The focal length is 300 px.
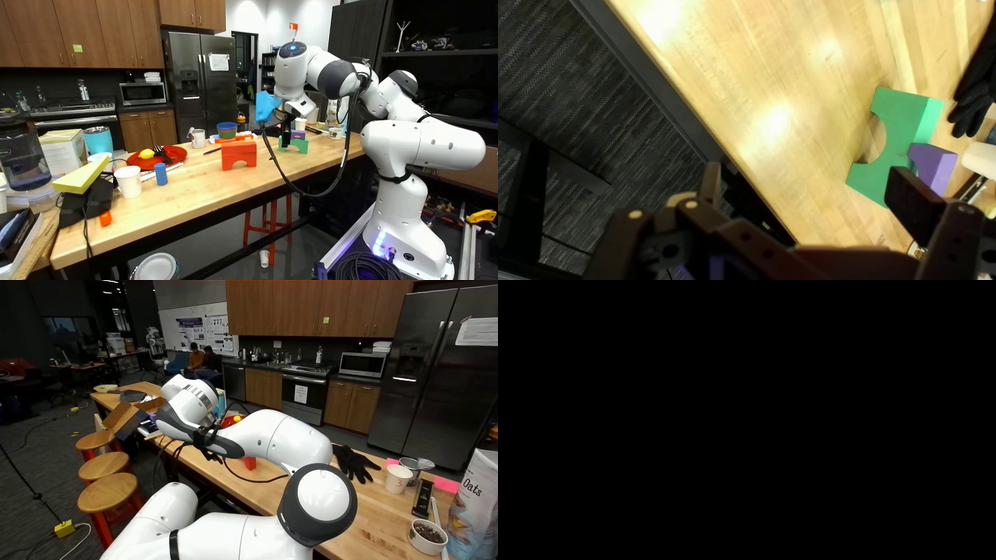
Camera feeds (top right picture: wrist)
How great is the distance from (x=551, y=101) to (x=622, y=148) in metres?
0.32

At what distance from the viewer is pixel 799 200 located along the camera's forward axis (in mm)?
420

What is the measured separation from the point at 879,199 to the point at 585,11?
3.783 ft

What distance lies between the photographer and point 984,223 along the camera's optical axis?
0.11 metres

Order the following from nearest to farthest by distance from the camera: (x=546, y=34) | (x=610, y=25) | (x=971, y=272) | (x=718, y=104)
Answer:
(x=971, y=272), (x=718, y=104), (x=546, y=34), (x=610, y=25)

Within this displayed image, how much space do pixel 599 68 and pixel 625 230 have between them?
1.24 m

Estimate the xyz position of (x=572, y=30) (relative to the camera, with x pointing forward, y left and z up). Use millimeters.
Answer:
(1100, 623, 393)

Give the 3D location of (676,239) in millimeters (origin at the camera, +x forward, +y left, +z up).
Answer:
(111, 26, -36)

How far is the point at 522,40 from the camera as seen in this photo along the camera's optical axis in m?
1.04

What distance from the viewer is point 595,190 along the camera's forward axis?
1.24 m

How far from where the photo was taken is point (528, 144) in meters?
1.04

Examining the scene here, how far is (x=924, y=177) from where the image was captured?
36.5 cm

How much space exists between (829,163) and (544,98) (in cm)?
111.2

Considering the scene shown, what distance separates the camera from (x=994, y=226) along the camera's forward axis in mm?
112

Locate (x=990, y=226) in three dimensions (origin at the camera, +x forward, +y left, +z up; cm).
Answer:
(11.2, -9.0, -3.2)

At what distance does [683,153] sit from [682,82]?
121.6 centimetres

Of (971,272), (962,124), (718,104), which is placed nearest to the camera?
(971,272)

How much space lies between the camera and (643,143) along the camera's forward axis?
1.36m

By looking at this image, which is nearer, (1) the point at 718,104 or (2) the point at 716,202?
(2) the point at 716,202

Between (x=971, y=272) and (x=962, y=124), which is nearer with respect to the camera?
(x=971, y=272)

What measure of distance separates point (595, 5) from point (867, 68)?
106.7 cm

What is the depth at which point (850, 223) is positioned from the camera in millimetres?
500

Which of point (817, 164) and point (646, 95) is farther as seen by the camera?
point (646, 95)
